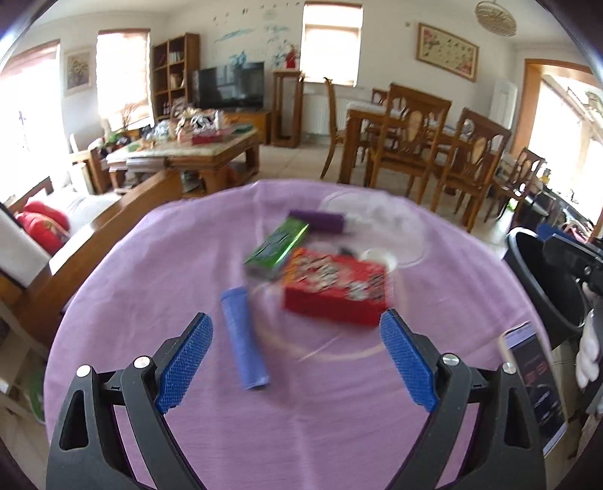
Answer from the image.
distance camera to the point at [286, 107] ... 2.934 metres
estimated depth of the purple tube seen at [320, 222] ... 0.276 metres
the point at [334, 322] depth estimate ... 0.197 metres
dist the purple-clothed table seen at [158, 264] to the point at [441, 279] ... 0.332 metres
real distance the point at [334, 322] to the green packet seen at [277, 243] ... 0.100 metres
depth to the red box seen at [334, 288] ... 0.184 metres
